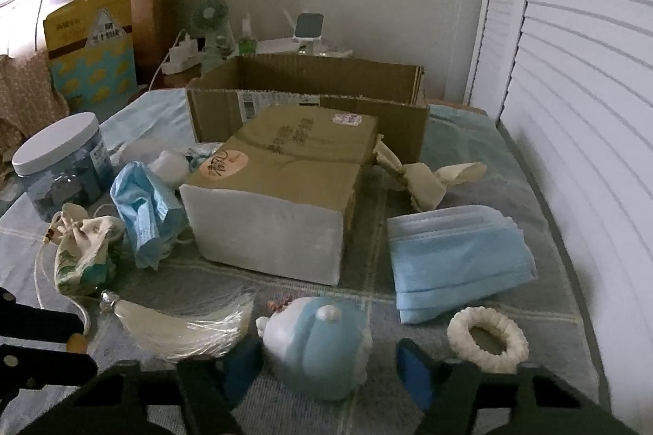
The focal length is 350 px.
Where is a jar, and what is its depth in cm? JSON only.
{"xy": [61, 165], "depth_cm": 22.0}
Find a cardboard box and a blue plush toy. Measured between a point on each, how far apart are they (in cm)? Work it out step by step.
Cardboard box: at (234, 91), depth ≈ 26.9 cm
Blue plush toy: at (317, 341), depth ≈ 13.3 cm
Difference across the image ≈ 19.9 cm
Depth difference = 26.9 - 13.3 = 13.6 cm
Total distance = sqrt(difference across the image^2 + depth difference^2) = sqrt(19.9^2 + 13.6^2) = 24.1 cm
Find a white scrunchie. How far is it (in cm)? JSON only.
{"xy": [495, 322], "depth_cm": 17.2}
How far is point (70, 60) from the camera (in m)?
0.553
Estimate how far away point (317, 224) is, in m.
0.174
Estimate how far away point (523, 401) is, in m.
0.067
